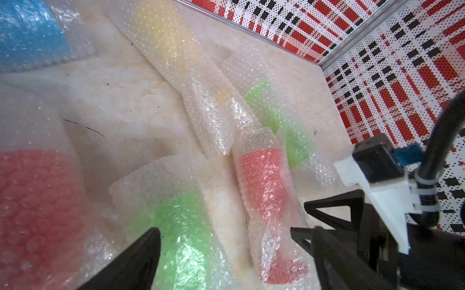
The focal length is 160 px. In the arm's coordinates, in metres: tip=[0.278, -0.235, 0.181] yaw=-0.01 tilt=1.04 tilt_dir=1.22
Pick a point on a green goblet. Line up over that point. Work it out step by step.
Green goblet: at (176, 221)
Where the gripper would land: (190, 234)
Gap right in the picture ≈ -0.017 m
Gap up in the picture ≈ 0.012 m
Picture right, in the arm's axes = (cos(yaw), sin(yaw)) = (cos(-0.01), sin(-0.01)) = (1.000, -0.010)
Picture up, in the arm's axes = (-sin(yaw), cos(yaw)) = (0.010, 1.000)
Move = gap right · picture right + gap up · picture up = -0.017 · (1.000, -0.010) + 0.012 · (0.010, 1.000) = (-0.017, 0.012) m
Goal = tip + move = (0.278, -0.235) + (-0.017, 0.012) = (0.261, -0.223) m
Distance to move = √((-0.017)² + 0.012²) = 0.021 m
Already lined up (within 0.02 m)? 0.021 ≥ 0.02, so no
